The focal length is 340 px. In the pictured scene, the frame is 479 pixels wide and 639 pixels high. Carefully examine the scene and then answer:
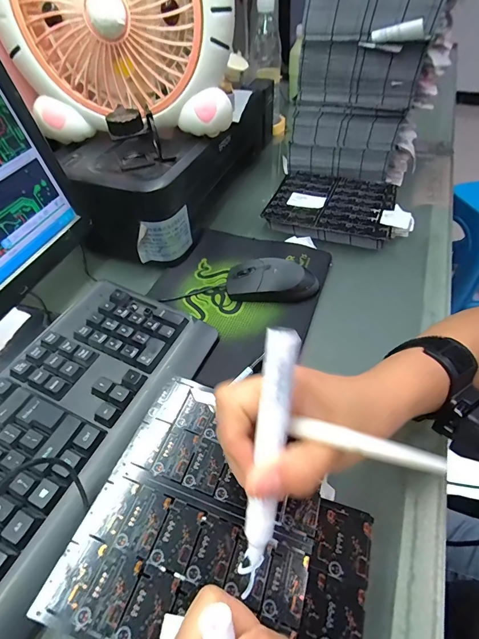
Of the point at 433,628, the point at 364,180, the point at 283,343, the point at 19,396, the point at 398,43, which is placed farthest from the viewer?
the point at 364,180

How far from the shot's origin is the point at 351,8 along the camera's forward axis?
0.43 meters

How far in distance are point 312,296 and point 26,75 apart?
0.44 metres

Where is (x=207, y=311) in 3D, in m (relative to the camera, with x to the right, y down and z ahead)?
(-0.039, -0.010, 0.419)

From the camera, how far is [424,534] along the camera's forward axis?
10.28 inches

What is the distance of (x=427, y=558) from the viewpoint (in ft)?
0.82

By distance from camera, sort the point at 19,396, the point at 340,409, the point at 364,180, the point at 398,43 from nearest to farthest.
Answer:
the point at 340,409, the point at 19,396, the point at 398,43, the point at 364,180

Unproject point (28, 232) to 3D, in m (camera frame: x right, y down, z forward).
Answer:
(-0.222, -0.091, 0.356)

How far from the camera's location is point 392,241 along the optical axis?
0.50 metres

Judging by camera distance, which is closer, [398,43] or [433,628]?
[433,628]

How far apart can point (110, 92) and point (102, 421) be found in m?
0.39

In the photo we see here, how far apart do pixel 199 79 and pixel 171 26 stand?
0.183 ft

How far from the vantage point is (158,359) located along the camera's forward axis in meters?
0.34

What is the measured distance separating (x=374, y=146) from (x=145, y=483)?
0.59m

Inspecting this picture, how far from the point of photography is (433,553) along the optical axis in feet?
0.83

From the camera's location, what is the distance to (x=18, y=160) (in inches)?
13.31

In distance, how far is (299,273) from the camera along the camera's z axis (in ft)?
1.36

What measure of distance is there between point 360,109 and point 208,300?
385mm

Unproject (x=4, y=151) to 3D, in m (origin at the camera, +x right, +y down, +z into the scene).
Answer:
(-0.226, -0.161, 0.325)

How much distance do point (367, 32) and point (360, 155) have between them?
0.545 ft

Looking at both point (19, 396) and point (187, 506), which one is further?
point (19, 396)

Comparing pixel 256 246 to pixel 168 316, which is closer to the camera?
pixel 168 316

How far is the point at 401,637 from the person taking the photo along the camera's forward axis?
0.739ft
